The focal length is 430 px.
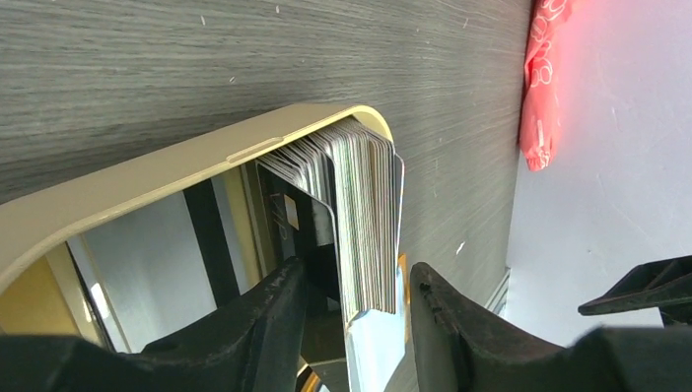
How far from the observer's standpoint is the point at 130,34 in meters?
0.143

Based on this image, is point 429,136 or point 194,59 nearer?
point 194,59

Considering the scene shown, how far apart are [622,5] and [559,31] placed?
0.098 metres

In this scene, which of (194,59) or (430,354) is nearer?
(430,354)

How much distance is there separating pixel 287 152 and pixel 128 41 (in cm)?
6.2

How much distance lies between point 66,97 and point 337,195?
0.292 feet

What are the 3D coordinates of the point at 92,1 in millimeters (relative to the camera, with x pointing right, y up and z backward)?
(-76, 58, -132)

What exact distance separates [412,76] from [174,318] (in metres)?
0.246

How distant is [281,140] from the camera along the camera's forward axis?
0.484ft

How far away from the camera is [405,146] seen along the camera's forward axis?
1.086 ft

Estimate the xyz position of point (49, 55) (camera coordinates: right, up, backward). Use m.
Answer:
(-0.084, 0.040, -0.125)

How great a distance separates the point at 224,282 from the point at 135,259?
0.037m

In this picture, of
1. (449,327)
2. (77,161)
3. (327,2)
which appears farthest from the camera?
(327,2)

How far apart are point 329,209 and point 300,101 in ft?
0.278

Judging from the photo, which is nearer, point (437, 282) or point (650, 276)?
point (437, 282)

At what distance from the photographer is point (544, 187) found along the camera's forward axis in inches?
28.60

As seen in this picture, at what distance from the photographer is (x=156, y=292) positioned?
0.455 feet

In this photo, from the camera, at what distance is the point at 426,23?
0.327 m

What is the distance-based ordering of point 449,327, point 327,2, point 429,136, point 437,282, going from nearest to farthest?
1. point 449,327
2. point 437,282
3. point 327,2
4. point 429,136

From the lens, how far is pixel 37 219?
0.101m

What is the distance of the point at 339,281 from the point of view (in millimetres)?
165

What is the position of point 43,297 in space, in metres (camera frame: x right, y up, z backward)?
(-0.085, -0.029, -0.121)

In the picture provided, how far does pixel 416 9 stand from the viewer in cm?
31.1
